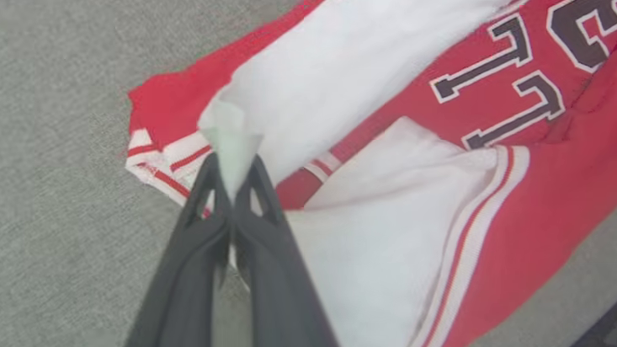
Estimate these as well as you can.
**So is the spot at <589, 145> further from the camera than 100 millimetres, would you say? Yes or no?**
Yes.

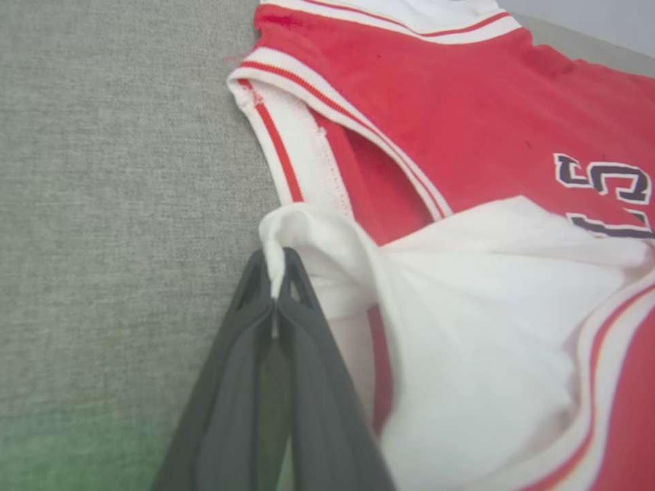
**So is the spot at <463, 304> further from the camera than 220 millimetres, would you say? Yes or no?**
No.

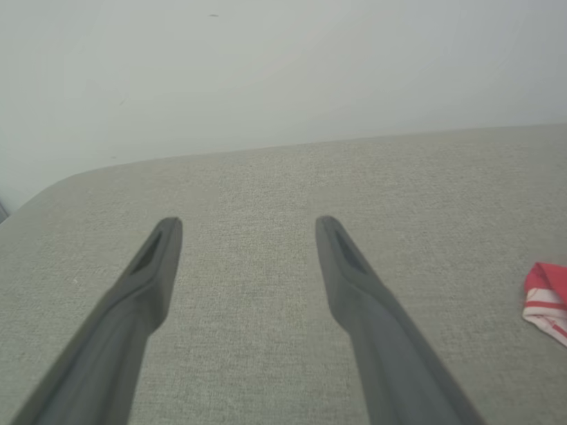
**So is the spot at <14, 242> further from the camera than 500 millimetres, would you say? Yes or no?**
No.

